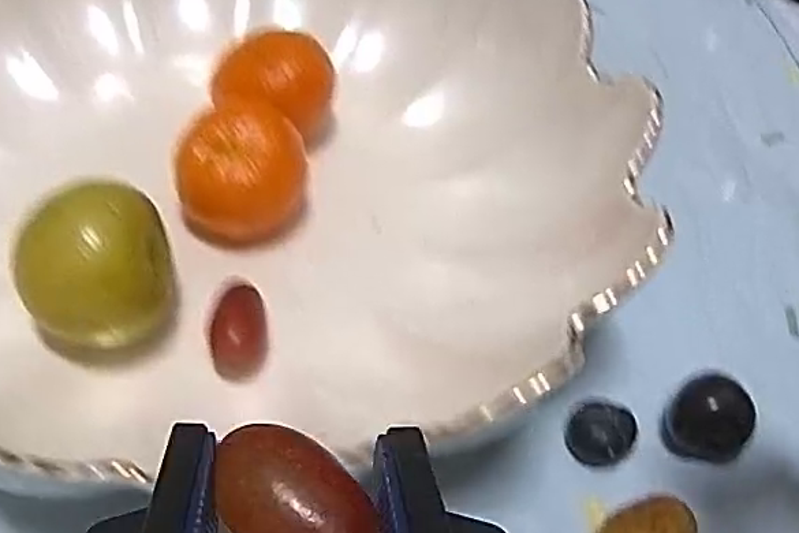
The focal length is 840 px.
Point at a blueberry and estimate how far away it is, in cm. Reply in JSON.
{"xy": [710, 421], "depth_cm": 22.6}
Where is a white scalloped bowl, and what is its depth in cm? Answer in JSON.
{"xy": [475, 217], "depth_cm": 29.0}
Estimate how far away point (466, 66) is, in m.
0.319
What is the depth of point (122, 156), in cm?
31.2
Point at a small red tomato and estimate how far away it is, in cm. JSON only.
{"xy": [292, 507], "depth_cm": 10.8}
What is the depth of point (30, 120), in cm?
31.6
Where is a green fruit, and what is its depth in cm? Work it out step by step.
Location: (96, 274)
Edges: (93, 181), (93, 350)
Apparent span = 350 - 181 = 169 px
Physical span ≈ 4.8 cm
Distance = focal length * physical span / apparent span = 840 * 4.8 / 169 = 23.9 cm
